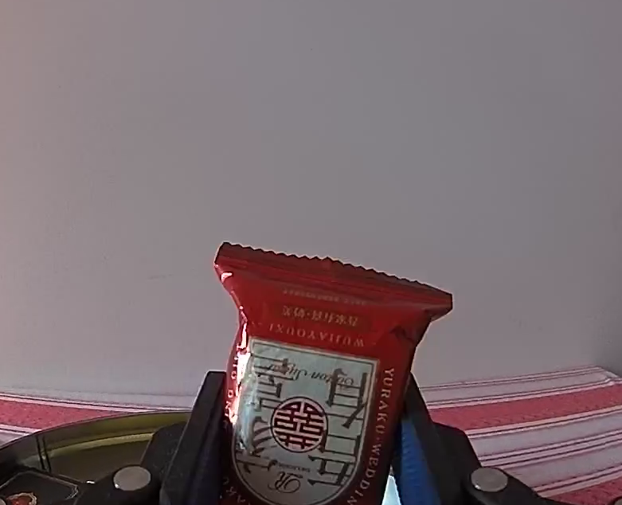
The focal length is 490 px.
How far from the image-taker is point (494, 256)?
1.857 ft

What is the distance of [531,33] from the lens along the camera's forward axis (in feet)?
1.803

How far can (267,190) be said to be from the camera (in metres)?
0.505

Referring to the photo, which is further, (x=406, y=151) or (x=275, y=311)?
(x=406, y=151)

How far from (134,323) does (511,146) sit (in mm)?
480

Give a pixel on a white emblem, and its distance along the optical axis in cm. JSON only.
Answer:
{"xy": [311, 395], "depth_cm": 10.1}

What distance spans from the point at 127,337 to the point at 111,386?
63 mm

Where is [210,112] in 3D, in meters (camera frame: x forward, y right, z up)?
(0.484, -0.102, 0.143)

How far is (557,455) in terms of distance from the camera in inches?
14.47

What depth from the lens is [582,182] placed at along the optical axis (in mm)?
585

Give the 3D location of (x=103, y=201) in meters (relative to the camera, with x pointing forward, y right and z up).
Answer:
(0.479, -0.214, 0.054)

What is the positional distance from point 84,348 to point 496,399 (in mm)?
456

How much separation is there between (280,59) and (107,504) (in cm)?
48.8

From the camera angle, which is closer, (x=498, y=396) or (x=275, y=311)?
(x=275, y=311)

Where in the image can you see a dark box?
(29, 495)

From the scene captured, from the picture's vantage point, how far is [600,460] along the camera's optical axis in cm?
35.0

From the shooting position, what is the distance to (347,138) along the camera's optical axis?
0.516 meters

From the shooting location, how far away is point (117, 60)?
0.463 metres
